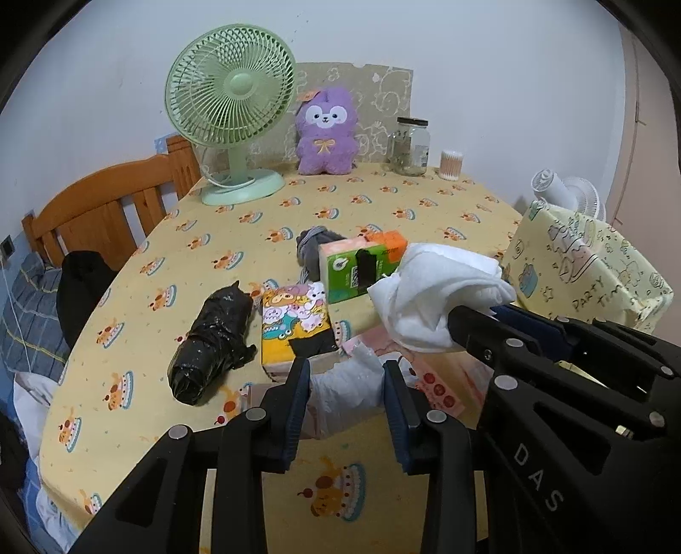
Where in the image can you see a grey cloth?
[315,247]

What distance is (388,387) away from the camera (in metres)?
0.102

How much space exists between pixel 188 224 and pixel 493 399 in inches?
17.63

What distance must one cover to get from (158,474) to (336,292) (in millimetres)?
188

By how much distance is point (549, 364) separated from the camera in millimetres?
64

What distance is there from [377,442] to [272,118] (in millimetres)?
461

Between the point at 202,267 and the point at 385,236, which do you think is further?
the point at 202,267

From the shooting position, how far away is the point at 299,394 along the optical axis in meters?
0.091

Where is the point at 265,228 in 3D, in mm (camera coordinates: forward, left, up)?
(340, 107, 95)

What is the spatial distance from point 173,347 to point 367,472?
0.181 m

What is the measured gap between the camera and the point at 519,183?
684mm

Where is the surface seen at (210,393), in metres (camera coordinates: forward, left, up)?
(0.161, 0.095, -0.068)

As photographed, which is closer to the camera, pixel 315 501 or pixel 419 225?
pixel 315 501

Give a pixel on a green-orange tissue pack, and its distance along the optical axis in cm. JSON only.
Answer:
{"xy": [362, 264], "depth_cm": 20.9}

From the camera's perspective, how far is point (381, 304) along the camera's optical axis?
0.138 m

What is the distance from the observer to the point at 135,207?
0.564m

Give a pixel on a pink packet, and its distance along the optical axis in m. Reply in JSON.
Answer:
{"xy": [439, 384], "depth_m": 0.162}

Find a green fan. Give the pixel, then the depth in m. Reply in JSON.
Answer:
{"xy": [232, 107], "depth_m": 0.279}

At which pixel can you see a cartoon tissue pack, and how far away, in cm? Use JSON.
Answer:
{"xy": [294, 324], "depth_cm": 18.0}

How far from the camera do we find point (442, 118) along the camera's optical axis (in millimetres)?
548

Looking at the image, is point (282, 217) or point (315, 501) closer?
point (315, 501)

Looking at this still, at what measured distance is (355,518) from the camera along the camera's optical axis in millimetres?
104

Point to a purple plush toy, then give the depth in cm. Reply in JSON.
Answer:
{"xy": [326, 132], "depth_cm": 47.5}
